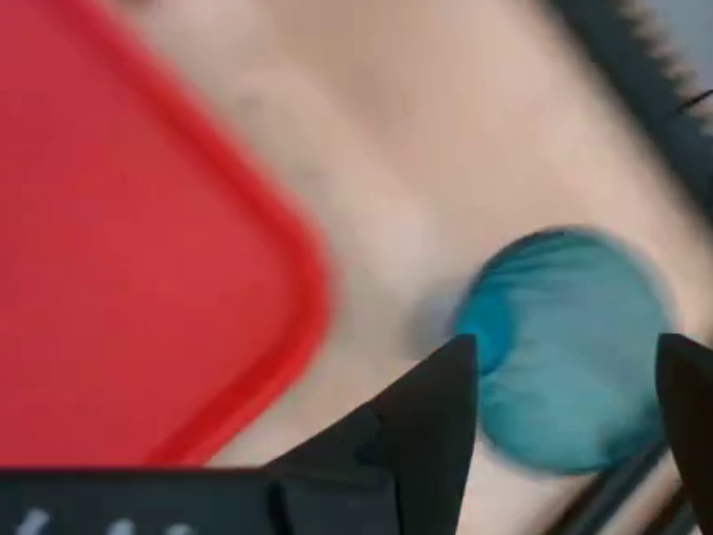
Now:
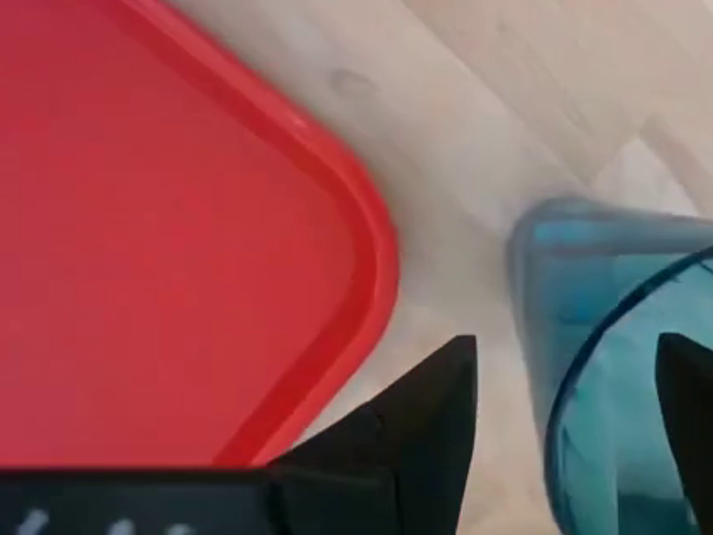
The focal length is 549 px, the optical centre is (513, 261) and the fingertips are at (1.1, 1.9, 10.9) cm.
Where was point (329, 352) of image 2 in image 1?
[258, 379]
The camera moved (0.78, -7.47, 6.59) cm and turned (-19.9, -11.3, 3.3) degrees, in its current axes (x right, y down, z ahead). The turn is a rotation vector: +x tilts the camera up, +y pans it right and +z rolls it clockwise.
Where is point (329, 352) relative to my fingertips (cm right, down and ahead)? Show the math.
Same point in image 1: (258, 379)
Lens distortion: small
Corrected for the turn = (258, 379) rotated by (19.9, 11.3, -3.3) degrees = (385, 195)
Disparity in y = 195 − 352 = -157 px
Pixels from centre = 195 − 261 = -66 px
Depth = (focal length × move down − pixels from centre × move ahead) ÷ disparity = (549 × (-7.47) − (-66) × 6.59) ÷ (-157) = (-4101.03 − (-434.94)) ÷ (-157) = -3666.09 ÷ (-157) = 23.4 cm
Right of the camera = (x − centre x) × depth ÷ focal length = (329 − 513) × 23.4 ÷ 549 = -7.8 cm
Down from the camera = (y − centre y) × depth ÷ focal length = (352 − 261) × 23.4 ÷ 549 = 3.9 cm
From the fingertips = (right, down, depth) − fingertips = (-7.8, 3.9, 23.4) − (1.1, 1.9, 10.9) = (-8.9, 2.0, 12.5) cm
Would closing now pinch that exact spot? no
